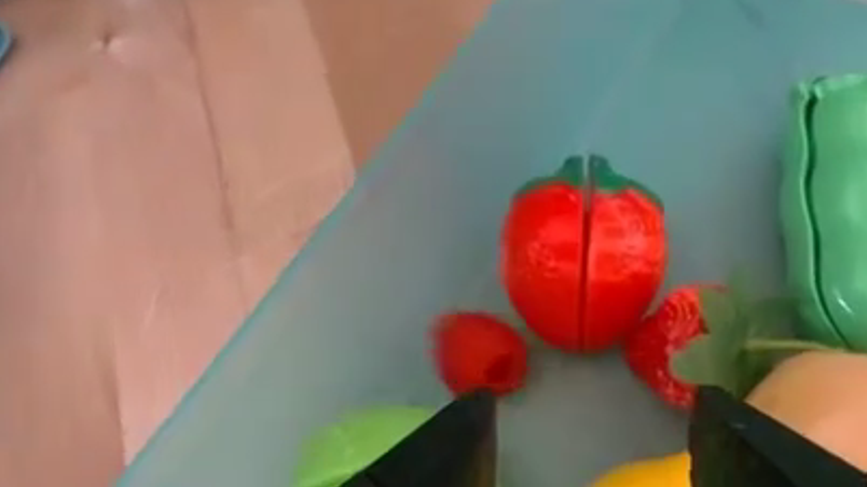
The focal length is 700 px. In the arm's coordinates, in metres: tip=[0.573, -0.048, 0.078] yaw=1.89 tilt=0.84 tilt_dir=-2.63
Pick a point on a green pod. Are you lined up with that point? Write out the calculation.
Green pod: pixel (850, 214)
Going straight down, the gripper lands at: (623, 472)
Offset right in the image ~ 0.057 m
Offset up in the image ~ 0.060 m
Image right, in the arm's axes = (cos(yaw), sin(yaw)) = (cos(1.89), sin(1.89)) = (-0.314, 0.949)
Image up, in the arm's axes = (-sin(yaw), cos(yaw)) = (-0.949, -0.314)
Move = offset right * image right + offset up * image up = 0.057 * (-0.314, 0.949) + 0.060 * (-0.949, -0.314) = (-0.075, 0.035) m
New position = tip + move = (0.573, -0.048) + (-0.075, 0.035) = (0.498, -0.013) m
Distance to move = sqrt((-0.075)**2 + 0.035**2) = 0.083 m
Lined up (within 0.02 m)? 0.083 >= 0.02, so no
